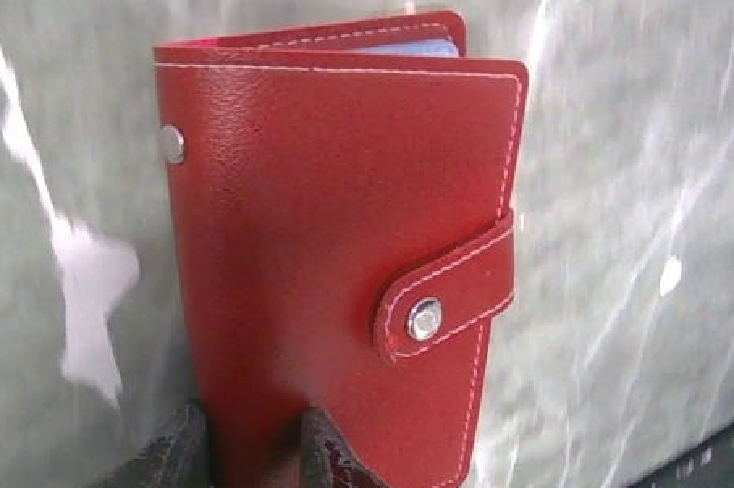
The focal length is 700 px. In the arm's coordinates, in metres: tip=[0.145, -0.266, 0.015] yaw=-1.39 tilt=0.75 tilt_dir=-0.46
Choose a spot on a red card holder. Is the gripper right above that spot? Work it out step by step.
Red card holder: at (341, 141)
Going straight down, the gripper lands at: (257, 417)
Offset right in the image ~ 0.010 m
Offset up in the image ~ 0.057 m
Image right, in the arm's axes = (cos(yaw), sin(yaw)) = (cos(-1.39), sin(-1.39)) = (0.180, -0.984)
Image up, in the arm's axes = (-sin(yaw), cos(yaw)) = (0.984, 0.180)
Move = offset right * image right + offset up * image up = 0.010 * (0.180, -0.984) + 0.057 * (0.984, 0.180) = (0.058, 0.000) m
Target = tip + move = (0.145, -0.266) + (0.058, 0.000) = (0.203, -0.266) m
Distance to move = sqrt(0.058**2 + 0.000**2) = 0.058 m
Lined up (within 0.02 m)? 0.058 >= 0.02, so no
